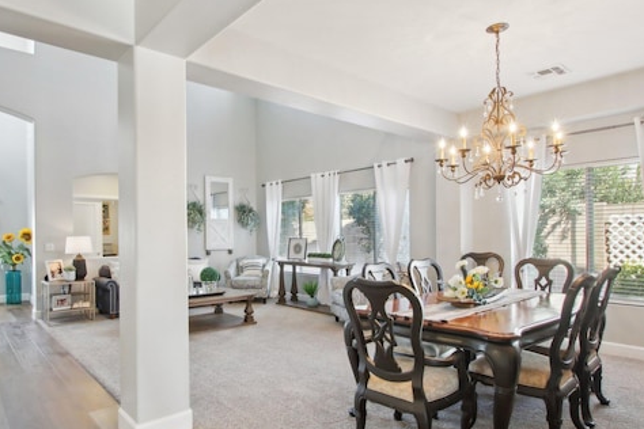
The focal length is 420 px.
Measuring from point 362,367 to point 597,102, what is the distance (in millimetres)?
3780

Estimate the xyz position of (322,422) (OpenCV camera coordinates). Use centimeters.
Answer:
(0, 140, 275)

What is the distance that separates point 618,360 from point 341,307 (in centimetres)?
292

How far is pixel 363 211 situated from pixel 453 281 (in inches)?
152

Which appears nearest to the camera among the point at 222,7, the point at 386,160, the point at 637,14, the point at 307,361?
the point at 222,7

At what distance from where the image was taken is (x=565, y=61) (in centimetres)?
389

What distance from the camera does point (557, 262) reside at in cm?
383

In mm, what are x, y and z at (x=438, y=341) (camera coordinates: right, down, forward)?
(675, 750, 2469)

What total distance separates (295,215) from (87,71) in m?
4.46

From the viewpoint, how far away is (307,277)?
7.68 m

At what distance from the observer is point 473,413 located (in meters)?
2.61

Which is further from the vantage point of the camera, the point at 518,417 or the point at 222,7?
the point at 518,417

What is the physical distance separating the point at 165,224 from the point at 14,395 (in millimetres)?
2072

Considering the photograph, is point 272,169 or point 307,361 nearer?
point 307,361

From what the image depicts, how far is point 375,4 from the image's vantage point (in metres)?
2.83

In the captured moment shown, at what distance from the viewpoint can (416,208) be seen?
613 cm

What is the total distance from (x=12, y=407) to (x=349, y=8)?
12.3 ft

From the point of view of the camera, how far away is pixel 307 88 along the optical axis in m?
3.57

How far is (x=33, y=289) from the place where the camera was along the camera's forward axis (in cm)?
633

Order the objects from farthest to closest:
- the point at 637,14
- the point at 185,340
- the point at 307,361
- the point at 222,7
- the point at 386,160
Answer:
1. the point at 386,160
2. the point at 307,361
3. the point at 637,14
4. the point at 185,340
5. the point at 222,7

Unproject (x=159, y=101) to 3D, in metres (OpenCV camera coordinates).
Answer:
(-1.03, -0.71, 2.59)

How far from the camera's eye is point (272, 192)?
8.38 metres

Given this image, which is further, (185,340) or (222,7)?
(185,340)
